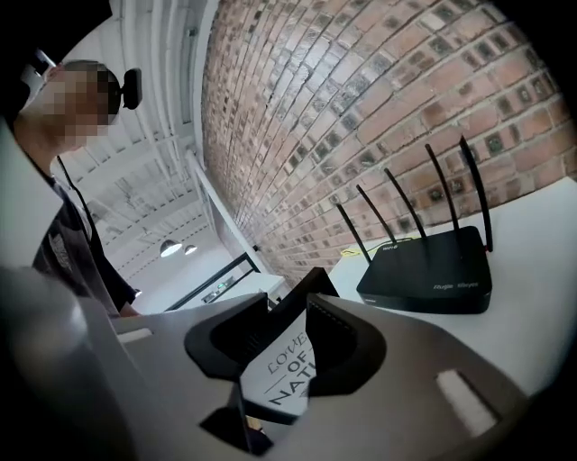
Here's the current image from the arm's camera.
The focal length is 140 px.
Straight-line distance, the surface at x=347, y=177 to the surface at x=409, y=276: 36 centimeters.
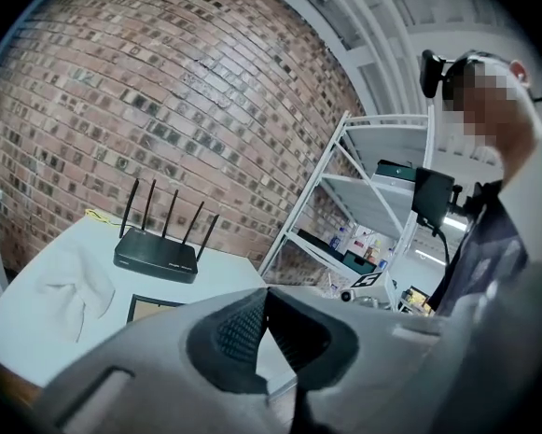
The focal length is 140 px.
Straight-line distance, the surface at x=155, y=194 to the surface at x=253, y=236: 54 centimeters.
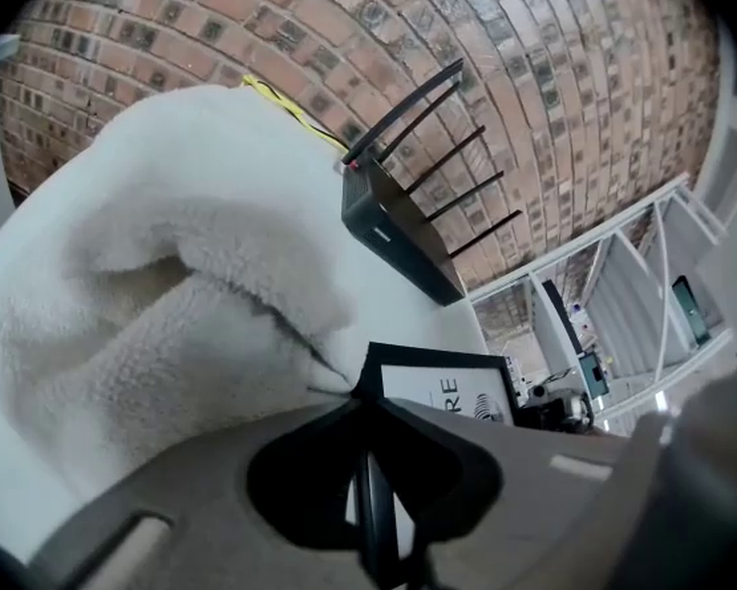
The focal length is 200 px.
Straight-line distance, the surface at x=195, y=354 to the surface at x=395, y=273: 22 centimeters.
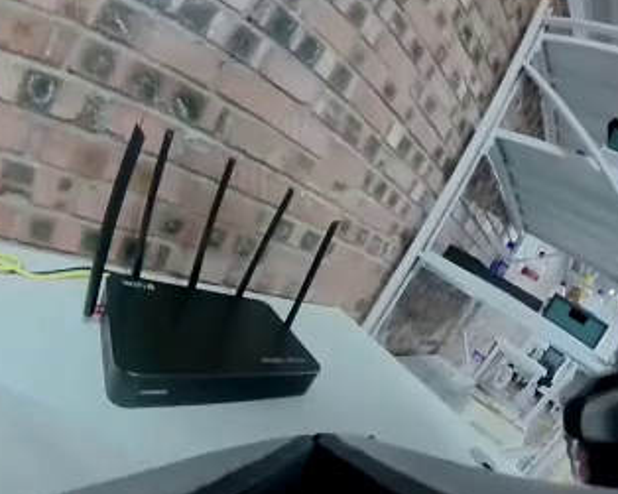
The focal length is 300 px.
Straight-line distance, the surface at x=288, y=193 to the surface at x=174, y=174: 18 centimeters.
